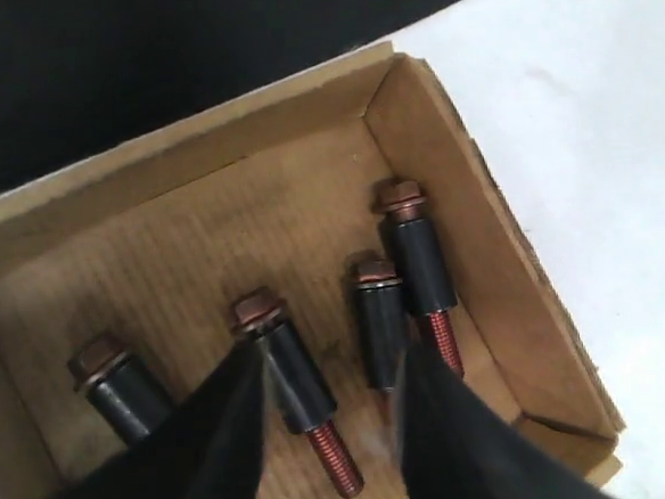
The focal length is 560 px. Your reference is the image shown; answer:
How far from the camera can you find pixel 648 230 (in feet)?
0.82

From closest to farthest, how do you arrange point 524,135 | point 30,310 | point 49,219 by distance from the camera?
point 49,219 → point 30,310 → point 524,135

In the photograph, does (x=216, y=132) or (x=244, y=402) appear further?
(x=216, y=132)

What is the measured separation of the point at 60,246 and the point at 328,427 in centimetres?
10.1

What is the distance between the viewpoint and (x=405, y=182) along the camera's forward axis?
0.641 feet

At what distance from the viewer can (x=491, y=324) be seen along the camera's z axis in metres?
0.20

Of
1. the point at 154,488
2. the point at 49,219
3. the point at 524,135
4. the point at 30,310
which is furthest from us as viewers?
the point at 524,135

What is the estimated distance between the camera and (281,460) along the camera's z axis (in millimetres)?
187

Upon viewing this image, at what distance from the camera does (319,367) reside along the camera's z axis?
195 millimetres

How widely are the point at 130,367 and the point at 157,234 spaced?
0.04 metres

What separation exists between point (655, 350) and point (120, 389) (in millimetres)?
212

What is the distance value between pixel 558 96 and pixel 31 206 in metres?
0.21

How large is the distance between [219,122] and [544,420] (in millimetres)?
151

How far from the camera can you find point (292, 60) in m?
0.21

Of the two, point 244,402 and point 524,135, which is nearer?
point 244,402

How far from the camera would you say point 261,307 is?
0.18 meters

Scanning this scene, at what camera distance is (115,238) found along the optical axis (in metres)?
0.18

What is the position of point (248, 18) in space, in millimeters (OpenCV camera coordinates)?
(-31, -85, 204)

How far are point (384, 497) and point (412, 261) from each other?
8.1 cm

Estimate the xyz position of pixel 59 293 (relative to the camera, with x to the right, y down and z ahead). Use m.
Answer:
(-0.084, 0.013, 0.173)

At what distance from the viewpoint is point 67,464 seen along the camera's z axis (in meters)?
0.17

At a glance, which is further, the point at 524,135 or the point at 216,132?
the point at 524,135

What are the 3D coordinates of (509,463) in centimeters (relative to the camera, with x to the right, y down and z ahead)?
(2.3, 2.7, 7.4)
